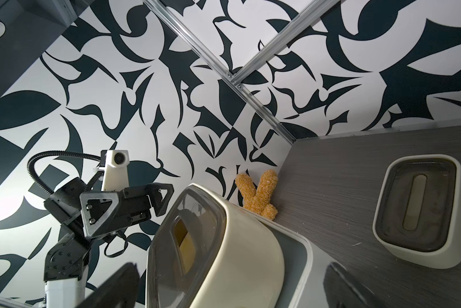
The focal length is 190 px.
1. Which of the dark lid at 412,223 and the brown plush bunny is at the front, depth-wise?
I'd say the dark lid.
2. Estimate the physical length of the dark lid at 412,223 from the picture.
18.2 centimetres, roughly.
